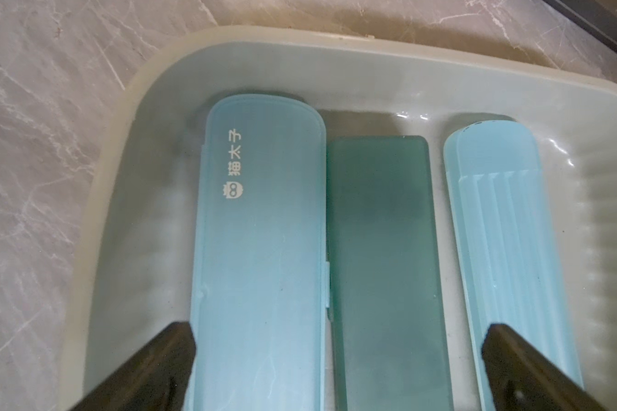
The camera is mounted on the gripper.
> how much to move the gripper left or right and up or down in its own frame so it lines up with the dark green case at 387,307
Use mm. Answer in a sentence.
Move the gripper 33 mm to the right and 68 mm down.
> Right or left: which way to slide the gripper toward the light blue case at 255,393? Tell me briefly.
Left, as far as I can tell.
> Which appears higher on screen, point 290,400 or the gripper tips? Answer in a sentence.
In the camera image, the gripper tips appear higher than point 290,400.
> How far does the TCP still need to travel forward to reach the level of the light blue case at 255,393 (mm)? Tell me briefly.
It's 35 mm.
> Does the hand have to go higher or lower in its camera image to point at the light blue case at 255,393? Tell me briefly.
Down, in its own frame.
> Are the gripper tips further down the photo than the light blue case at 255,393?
No.
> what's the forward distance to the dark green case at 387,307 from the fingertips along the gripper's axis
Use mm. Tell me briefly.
Around 69 mm to go.
